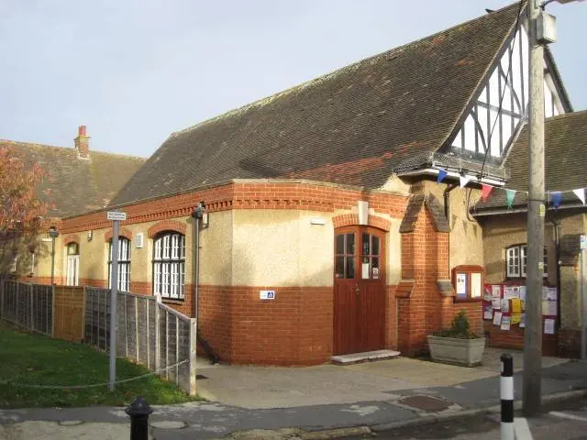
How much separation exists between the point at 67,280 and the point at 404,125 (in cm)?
1496

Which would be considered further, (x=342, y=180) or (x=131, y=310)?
(x=342, y=180)

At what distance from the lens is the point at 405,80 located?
1884cm

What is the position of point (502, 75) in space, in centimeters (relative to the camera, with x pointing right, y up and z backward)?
(580, 402, -1675)

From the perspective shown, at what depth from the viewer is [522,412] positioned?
884 cm

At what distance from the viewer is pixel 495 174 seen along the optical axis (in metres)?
15.0

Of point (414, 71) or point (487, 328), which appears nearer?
point (487, 328)

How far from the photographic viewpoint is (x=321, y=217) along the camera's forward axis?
1259cm

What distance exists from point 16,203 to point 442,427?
58.8 ft

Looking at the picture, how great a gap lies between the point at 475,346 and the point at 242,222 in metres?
5.46

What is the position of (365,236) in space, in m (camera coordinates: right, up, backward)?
(1.61, -0.36, -13.48)

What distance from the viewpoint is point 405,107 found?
677 inches

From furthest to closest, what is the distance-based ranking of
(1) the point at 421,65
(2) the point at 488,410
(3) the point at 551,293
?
(1) the point at 421,65 → (3) the point at 551,293 → (2) the point at 488,410

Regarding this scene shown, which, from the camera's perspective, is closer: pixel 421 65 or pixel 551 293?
pixel 551 293

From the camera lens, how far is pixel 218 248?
12953 millimetres

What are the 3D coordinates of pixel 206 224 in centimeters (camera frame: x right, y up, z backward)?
(-193, -9, -1341)

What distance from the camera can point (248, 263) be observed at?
12.3 meters

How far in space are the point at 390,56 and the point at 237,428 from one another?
54.3 ft

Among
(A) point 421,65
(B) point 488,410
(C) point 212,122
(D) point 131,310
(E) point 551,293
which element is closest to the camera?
(B) point 488,410

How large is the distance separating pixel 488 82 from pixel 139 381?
1189 centimetres

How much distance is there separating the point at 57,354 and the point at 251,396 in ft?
17.4

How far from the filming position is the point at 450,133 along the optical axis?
14664 mm

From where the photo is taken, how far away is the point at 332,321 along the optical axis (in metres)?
12.6
